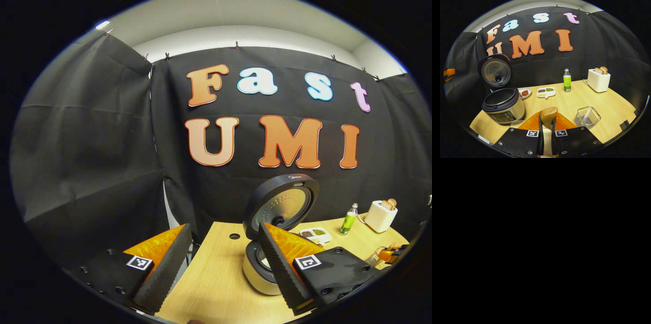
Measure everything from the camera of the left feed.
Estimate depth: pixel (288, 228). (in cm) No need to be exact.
40 cm
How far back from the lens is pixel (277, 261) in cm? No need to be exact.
7 cm
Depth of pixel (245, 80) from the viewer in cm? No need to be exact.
73 cm
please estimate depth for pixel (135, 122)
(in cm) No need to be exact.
76 cm
